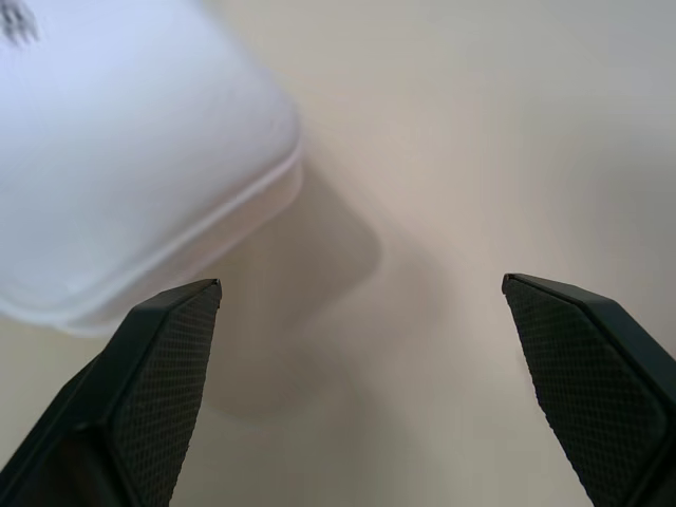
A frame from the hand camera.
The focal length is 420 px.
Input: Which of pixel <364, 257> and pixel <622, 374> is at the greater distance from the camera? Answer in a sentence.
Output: The farther one is pixel <364, 257>.
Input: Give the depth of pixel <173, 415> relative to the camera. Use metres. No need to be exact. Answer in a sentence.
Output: It's roughly 0.07 m from the lens.
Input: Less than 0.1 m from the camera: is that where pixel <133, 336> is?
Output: Yes.
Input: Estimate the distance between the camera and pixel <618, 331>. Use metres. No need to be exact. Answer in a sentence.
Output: It's roughly 0.07 m from the lens.
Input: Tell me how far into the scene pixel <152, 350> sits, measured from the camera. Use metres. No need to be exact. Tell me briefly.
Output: Approximately 0.06 m.
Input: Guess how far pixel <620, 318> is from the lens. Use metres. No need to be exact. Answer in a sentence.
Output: It's 0.07 m away.
